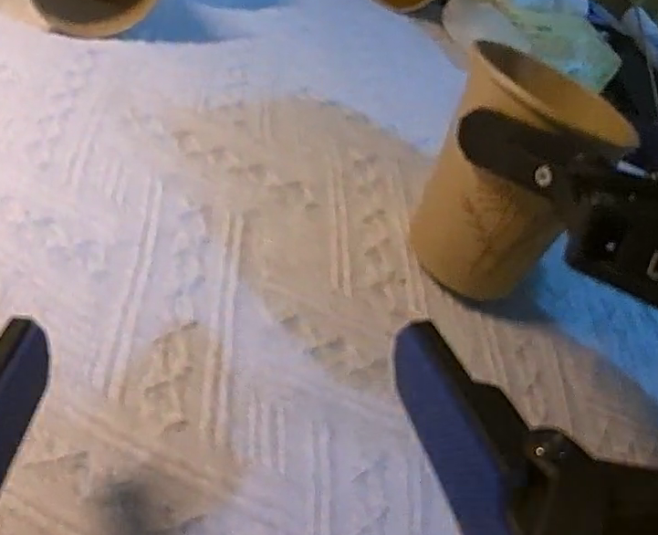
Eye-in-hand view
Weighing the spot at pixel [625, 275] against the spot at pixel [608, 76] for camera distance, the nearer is the spot at pixel [625, 275].
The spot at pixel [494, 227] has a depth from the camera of 18.9 cm.
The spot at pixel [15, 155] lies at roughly 17.8 cm from the camera.
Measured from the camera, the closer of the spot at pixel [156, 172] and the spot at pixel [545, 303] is the spot at pixel [156, 172].
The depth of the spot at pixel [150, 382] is 15.0 cm.
